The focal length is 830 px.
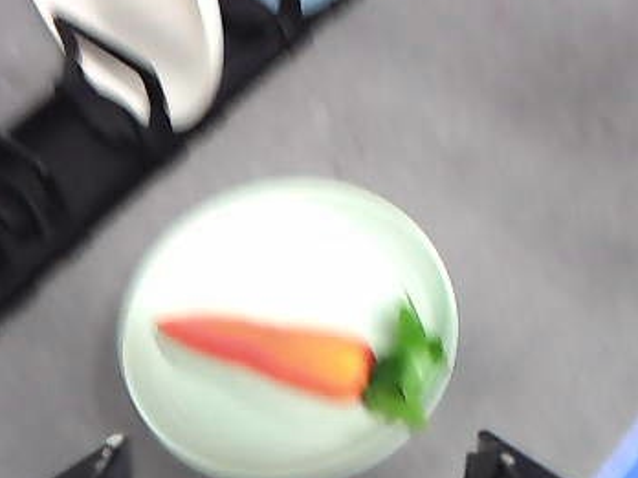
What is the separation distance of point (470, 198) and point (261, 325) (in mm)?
165

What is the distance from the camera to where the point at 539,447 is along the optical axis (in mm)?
463

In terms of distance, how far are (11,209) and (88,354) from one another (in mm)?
120

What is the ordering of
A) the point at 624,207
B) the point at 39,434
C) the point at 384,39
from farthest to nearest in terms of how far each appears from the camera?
the point at 384,39, the point at 624,207, the point at 39,434

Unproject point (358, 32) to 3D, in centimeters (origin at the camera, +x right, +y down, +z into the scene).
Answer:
(3.0, -15.9, 65.3)

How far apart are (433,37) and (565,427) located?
1.032 feet

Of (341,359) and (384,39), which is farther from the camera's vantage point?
(384,39)

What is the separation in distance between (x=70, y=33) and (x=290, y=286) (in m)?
0.240

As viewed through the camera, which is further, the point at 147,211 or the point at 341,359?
the point at 147,211

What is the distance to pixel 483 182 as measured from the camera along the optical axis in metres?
0.564

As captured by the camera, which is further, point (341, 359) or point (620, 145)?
point (620, 145)

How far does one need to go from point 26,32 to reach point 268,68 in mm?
215

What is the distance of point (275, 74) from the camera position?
63.9 cm

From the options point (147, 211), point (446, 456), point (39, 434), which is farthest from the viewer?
point (147, 211)

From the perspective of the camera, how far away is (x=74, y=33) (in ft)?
1.920

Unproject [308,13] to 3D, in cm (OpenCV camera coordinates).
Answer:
(-0.8, -17.1, 64.5)

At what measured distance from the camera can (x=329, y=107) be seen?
2.020 feet

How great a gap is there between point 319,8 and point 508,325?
0.292m

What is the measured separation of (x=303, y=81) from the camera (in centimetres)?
63.2

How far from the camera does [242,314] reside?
52.4 cm

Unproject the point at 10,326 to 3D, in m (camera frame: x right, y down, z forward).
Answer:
(-0.204, 0.058, 0.544)

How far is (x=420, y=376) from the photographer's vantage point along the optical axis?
463 millimetres

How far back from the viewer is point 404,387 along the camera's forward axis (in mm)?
458
